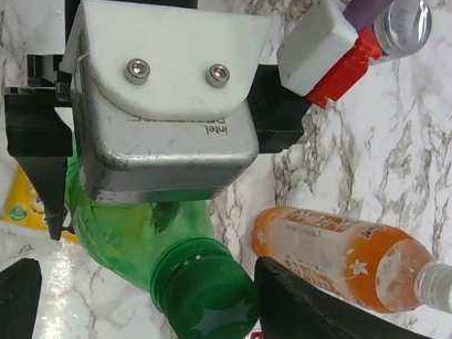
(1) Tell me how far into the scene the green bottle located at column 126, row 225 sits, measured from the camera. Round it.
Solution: 17 centimeters
